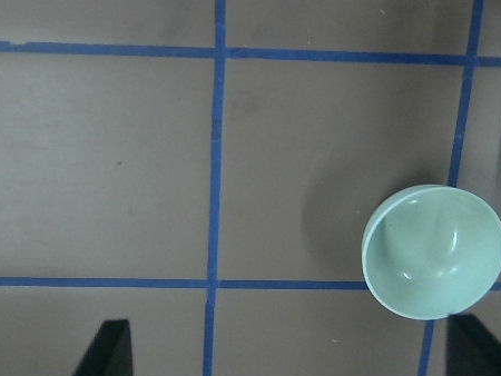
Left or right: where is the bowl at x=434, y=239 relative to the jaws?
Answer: Right, judging by the image.
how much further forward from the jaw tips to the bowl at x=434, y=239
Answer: That'd be 36.3 cm.
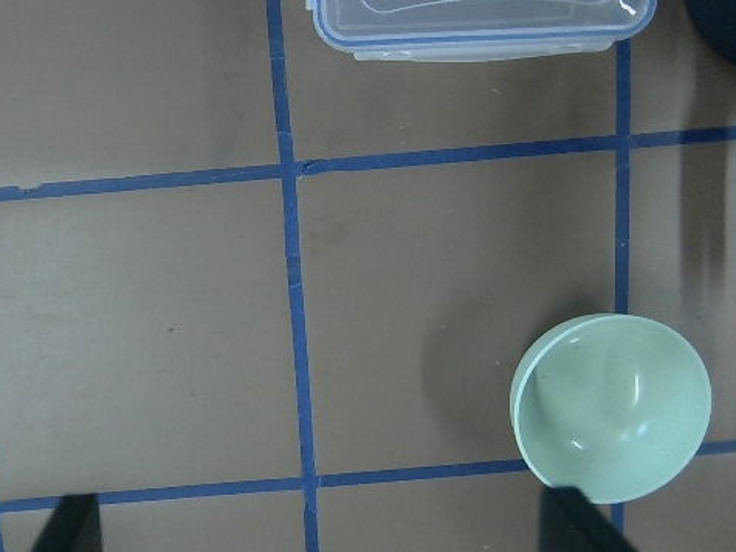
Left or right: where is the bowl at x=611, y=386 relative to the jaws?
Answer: Right, judging by the image.
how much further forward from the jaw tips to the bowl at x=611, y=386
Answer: That'd be 36.7 cm.
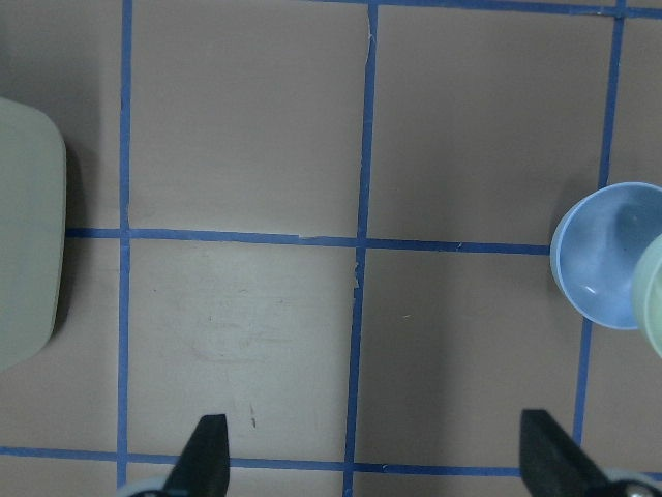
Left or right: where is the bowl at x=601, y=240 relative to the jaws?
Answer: Right, judging by the image.
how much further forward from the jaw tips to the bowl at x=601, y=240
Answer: That'd be 33.2 cm.
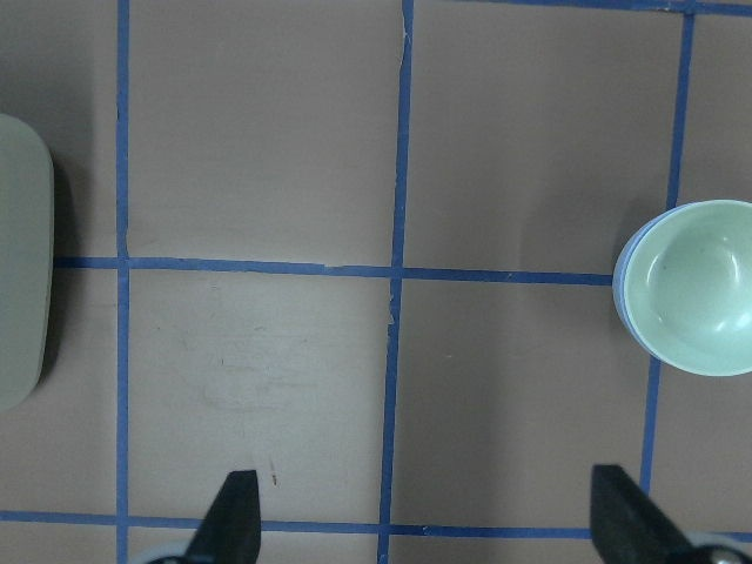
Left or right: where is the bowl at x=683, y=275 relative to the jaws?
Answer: Right, judging by the image.
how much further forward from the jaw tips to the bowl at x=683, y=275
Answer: That'd be 32.7 cm.
